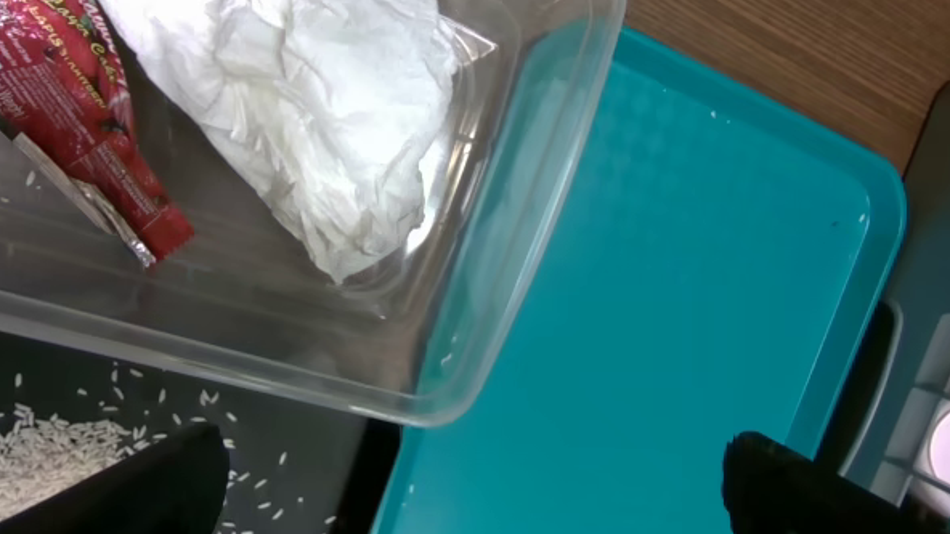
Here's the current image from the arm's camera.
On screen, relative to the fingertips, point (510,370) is higher.
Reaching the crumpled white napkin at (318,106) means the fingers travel 6.8 centimetres to the left, 3.7 centimetres up and 15.7 centimetres forward.
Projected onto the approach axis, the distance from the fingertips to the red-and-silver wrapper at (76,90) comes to 13.8 centimetres.
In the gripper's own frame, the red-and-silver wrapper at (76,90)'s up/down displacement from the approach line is 4.6 centimetres up.
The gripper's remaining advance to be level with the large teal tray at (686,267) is 23.0 centimetres.
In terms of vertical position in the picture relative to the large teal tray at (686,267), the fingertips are further down.
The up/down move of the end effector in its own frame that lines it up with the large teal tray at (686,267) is 7.5 centimetres down.
